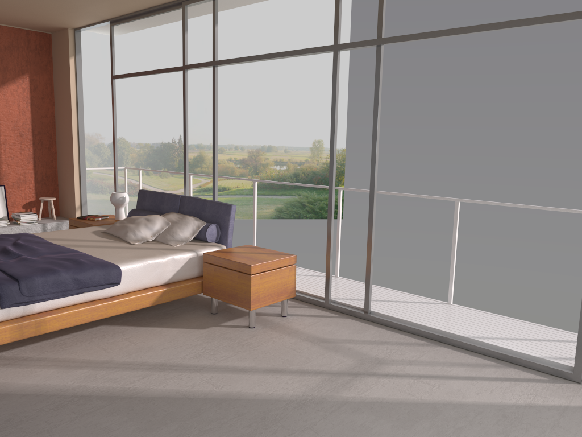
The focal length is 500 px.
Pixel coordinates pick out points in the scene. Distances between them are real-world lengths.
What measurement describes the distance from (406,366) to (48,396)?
236 centimetres

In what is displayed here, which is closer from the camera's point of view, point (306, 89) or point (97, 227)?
point (97, 227)

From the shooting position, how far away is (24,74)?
25.0 ft

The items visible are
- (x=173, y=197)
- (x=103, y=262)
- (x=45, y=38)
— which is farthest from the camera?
(x=45, y=38)

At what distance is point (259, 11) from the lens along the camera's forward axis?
24.0m

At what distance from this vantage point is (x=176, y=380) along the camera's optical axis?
330 cm

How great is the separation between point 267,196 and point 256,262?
21.3 meters

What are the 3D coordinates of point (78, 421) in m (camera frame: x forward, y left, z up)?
(2.80, 1.18, -1.13)

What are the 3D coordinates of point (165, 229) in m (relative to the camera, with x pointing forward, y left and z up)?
(5.00, 1.24, -0.10)

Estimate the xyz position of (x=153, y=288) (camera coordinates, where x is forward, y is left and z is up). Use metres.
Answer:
(4.27, 1.16, -0.60)

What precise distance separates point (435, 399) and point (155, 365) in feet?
6.18

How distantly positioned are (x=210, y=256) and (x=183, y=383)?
4.55 feet

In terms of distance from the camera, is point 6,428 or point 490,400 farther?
point 490,400

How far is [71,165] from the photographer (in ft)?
25.7

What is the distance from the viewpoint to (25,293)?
11.4 feet

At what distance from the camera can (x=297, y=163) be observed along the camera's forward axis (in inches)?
999

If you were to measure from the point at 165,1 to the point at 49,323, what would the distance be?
4036 mm

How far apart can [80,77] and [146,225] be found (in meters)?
3.91

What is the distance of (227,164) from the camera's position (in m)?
24.9

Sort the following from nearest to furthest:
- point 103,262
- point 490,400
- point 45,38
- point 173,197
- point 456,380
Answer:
point 490,400 → point 456,380 → point 103,262 → point 173,197 → point 45,38

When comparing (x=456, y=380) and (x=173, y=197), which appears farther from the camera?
(x=173, y=197)

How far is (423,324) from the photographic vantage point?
424 cm

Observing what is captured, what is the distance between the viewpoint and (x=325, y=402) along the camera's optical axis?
3.07 metres
